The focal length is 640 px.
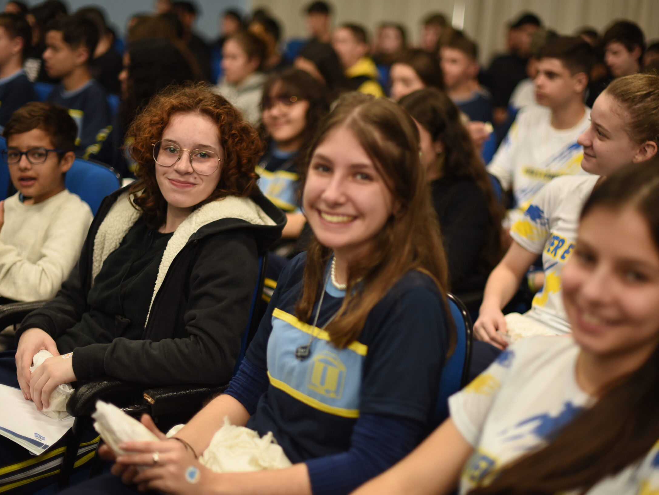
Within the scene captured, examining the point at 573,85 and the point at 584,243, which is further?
the point at 573,85

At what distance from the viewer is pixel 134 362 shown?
5.12 ft

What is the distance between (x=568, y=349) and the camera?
3.43ft

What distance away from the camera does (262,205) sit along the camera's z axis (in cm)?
188

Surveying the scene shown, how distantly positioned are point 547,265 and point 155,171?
121cm

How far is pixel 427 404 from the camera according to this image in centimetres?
112

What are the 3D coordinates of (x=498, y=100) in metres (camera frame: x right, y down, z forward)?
(1.66, -1.44, 6.23)

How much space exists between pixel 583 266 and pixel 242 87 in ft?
15.1

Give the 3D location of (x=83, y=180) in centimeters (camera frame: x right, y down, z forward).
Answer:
(-93, -25, 244)

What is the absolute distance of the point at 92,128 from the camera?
3.80m

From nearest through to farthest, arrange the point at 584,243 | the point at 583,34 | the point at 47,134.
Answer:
1. the point at 584,243
2. the point at 47,134
3. the point at 583,34

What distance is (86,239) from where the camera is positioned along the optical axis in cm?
201

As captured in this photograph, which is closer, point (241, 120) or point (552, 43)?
point (241, 120)

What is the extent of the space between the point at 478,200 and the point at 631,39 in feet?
7.93

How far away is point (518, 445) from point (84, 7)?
19.7 feet

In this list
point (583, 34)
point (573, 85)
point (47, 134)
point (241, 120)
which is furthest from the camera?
point (583, 34)

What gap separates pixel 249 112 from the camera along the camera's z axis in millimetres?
4456

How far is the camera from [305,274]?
1.35m

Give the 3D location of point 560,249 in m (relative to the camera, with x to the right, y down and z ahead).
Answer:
(0.69, 0.00, 1.88)

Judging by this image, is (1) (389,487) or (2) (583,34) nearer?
(1) (389,487)

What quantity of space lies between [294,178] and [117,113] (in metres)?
1.18

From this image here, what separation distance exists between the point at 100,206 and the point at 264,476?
119 centimetres

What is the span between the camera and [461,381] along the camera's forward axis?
1.28m
